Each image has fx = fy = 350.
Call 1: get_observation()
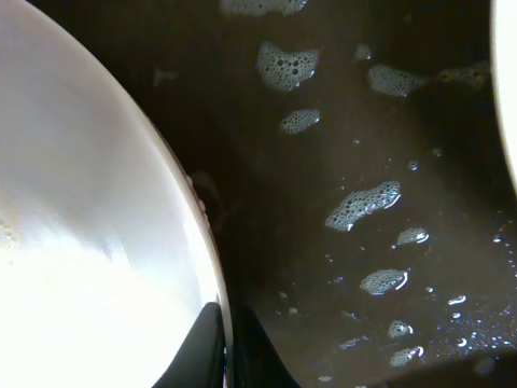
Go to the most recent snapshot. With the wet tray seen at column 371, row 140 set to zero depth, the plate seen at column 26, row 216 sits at 2.7 centimeters.
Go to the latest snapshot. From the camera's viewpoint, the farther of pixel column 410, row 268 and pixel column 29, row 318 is pixel column 29, row 318.
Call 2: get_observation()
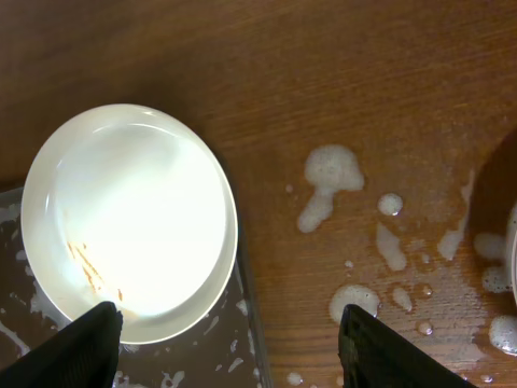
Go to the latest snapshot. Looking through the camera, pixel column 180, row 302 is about 28.2 centimeters away.
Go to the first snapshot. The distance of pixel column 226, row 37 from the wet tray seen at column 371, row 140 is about 4.2 centimeters.
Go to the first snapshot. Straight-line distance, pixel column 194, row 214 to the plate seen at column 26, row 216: 6.1 centimeters.
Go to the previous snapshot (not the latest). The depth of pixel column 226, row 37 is 8.3 centimeters.
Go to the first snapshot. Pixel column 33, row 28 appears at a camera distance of 9.3 centimeters.
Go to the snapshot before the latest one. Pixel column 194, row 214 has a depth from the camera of 10.1 centimeters.
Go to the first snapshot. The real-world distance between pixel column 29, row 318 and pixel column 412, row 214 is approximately 13.4 centimeters.
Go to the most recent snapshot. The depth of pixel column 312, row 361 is 26.3 centimeters.
